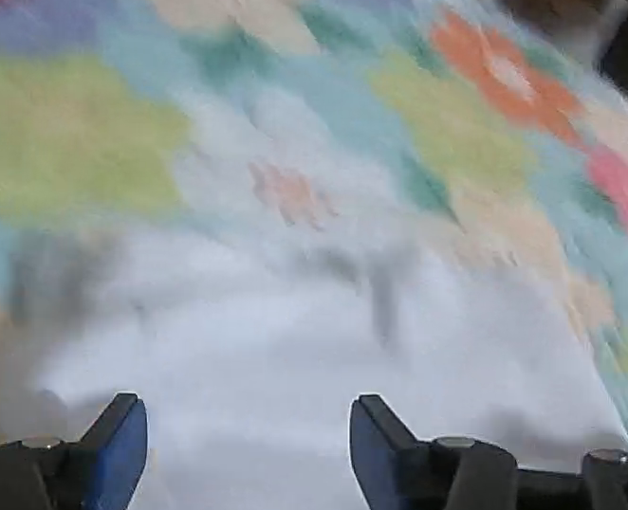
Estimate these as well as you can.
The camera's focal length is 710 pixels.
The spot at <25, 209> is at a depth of 0.25 m.
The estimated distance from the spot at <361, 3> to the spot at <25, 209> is 0.37 m.
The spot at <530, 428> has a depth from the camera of 0.27 m.
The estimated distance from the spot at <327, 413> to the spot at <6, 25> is 0.25 m.
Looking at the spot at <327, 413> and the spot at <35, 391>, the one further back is the spot at <327, 413>.
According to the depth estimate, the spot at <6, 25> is 0.33 m from the camera.
